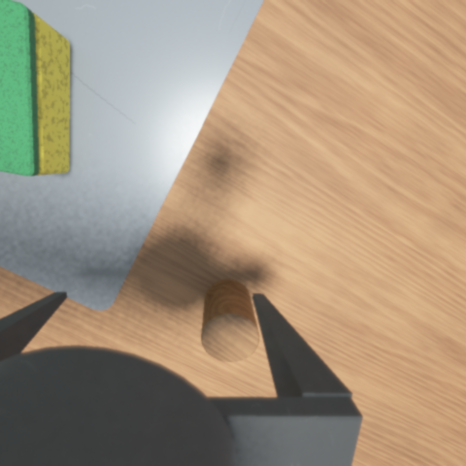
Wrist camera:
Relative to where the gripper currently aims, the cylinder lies 39 millimeters right and 15 millimeters down.
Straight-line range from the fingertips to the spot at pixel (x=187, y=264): 40 millimeters.
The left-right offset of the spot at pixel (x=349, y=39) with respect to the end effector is 103 millimeters right.
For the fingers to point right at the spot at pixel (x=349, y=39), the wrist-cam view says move up.
